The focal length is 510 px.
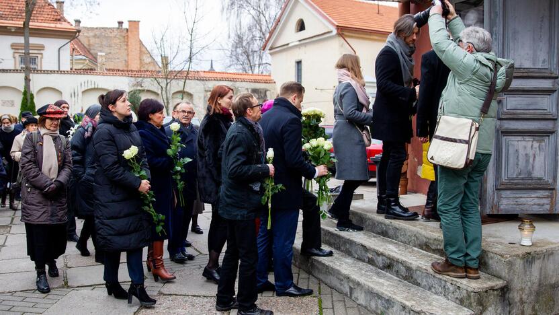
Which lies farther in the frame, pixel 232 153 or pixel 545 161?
pixel 545 161

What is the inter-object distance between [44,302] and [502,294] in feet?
13.1

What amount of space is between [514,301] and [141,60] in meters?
44.3

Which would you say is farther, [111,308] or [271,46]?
[271,46]

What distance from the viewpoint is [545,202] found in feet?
16.8

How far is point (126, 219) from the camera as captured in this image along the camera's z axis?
14.6ft

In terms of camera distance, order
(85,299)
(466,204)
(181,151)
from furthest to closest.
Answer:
(181,151), (85,299), (466,204)

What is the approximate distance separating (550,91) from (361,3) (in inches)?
1107

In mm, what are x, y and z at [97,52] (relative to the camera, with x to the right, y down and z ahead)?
(-17469, -10070, 49062)

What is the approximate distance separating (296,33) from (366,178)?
2601cm

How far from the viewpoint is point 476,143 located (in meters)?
3.78

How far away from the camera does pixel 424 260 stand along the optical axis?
4500 millimetres

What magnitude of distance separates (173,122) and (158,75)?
22.8 meters

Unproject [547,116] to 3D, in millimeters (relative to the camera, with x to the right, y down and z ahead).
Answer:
(2630, -398, 5020)

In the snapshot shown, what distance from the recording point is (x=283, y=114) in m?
4.53

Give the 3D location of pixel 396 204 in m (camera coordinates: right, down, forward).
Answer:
(1.23, 0.49, 5.36)

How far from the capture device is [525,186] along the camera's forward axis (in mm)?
5070

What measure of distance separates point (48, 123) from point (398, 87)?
11.8 ft

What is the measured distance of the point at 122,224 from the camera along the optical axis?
4.41 metres

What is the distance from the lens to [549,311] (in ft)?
14.0

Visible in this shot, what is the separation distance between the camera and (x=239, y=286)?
422cm

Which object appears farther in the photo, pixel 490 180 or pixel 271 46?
pixel 271 46

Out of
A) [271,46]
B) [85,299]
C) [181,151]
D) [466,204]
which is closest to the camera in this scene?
[466,204]
